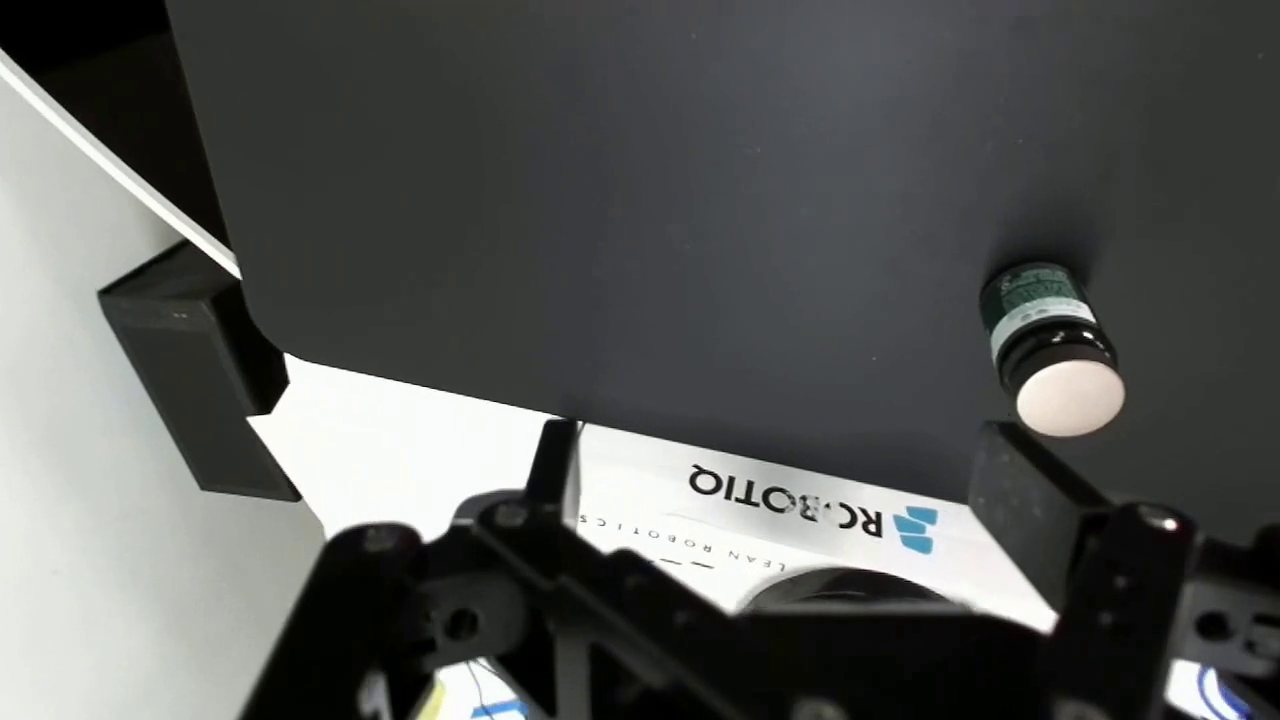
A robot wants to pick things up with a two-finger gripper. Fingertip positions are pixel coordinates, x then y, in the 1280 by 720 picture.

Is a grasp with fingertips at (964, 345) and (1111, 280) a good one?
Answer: No

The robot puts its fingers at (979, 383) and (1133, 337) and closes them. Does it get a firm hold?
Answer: Yes

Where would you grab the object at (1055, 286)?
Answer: [[982, 386], [1133, 340]]

